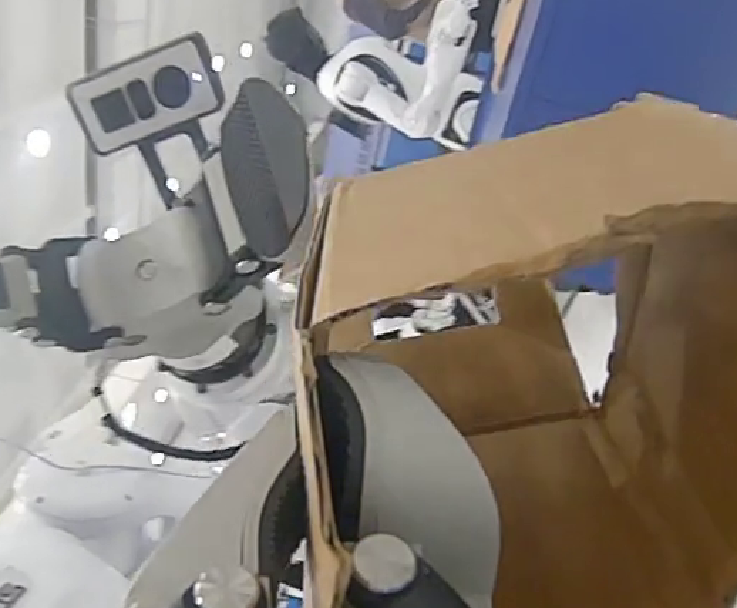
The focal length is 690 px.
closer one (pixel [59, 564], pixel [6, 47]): Pixel [59, 564]
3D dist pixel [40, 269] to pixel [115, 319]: 4 cm
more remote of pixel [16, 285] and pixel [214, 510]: Pixel [16, 285]
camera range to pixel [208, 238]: 27 cm
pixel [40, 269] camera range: 26 cm
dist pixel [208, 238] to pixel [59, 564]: 26 cm
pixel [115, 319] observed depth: 27 cm
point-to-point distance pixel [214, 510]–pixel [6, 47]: 559 cm
